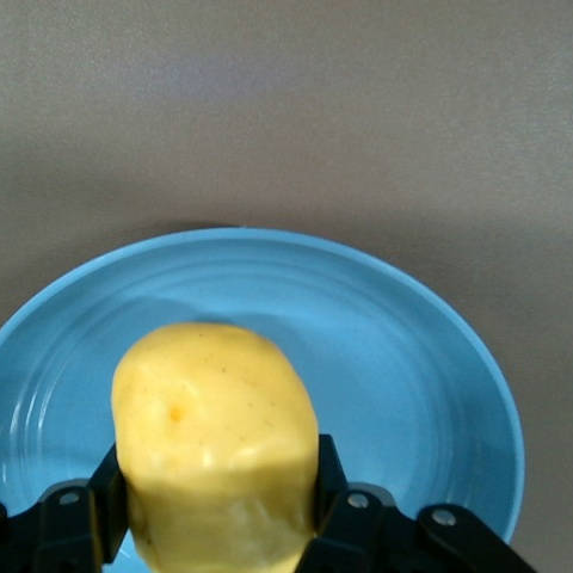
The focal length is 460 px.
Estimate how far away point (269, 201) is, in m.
0.152
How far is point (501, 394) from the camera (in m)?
0.148
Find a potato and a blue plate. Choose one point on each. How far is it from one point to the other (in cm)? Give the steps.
Potato: at (215, 442), depth ≈ 12.1 cm
Blue plate: at (412, 359), depth ≈ 16.2 cm
Gap across the image ≈ 6.7 cm
Depth gap = 16.2 - 12.1 = 4.1 cm
Straight-line distance = √(gap across the image² + depth gap²) = √(6.7² + 4.1²) = 7.9 cm
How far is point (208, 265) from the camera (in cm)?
14.8
